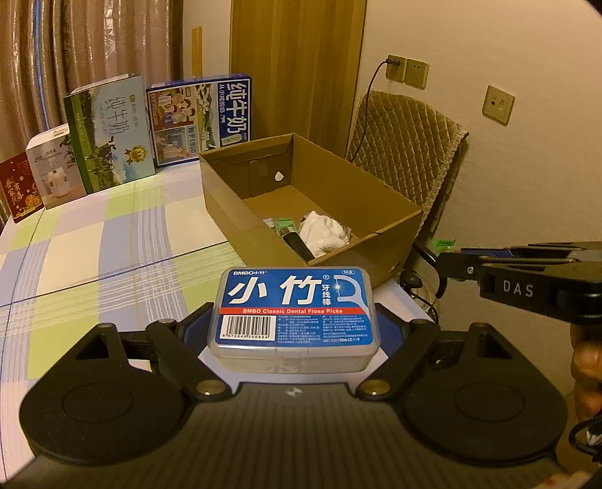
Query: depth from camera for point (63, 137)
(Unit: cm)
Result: 45.6 cm.
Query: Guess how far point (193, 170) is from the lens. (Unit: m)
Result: 0.688 m.
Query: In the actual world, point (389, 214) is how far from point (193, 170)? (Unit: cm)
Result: 50.9 cm.
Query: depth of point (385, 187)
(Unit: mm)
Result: 418 mm.
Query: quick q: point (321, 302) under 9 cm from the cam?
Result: No.
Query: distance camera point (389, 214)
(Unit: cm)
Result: 42.9 cm.
